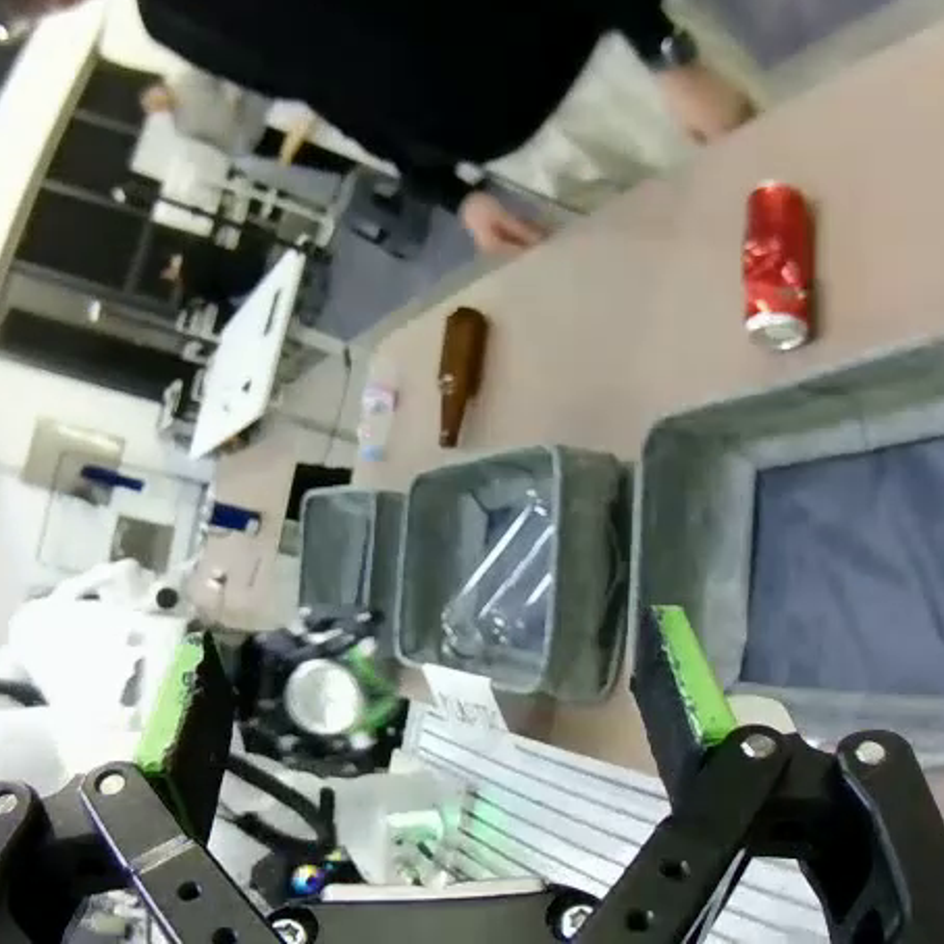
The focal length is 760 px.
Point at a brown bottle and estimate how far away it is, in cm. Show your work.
Location: (464, 329)
Edges: (450, 445), (468, 309)
Span in the image = √((468 - 450)² + (445 - 309)²) = 137 px
Real span ≈ 18.6 cm
Distance from the camera = focal length · real span / span in the image = 760 · 18.6 / 137 = 103.2 cm
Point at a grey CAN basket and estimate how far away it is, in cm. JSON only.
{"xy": [456, 502], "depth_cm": 88.9}
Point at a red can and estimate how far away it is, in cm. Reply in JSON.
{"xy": [778, 227], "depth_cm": 52.7}
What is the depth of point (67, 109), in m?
5.07
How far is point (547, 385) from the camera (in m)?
0.85
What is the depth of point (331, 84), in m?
0.78
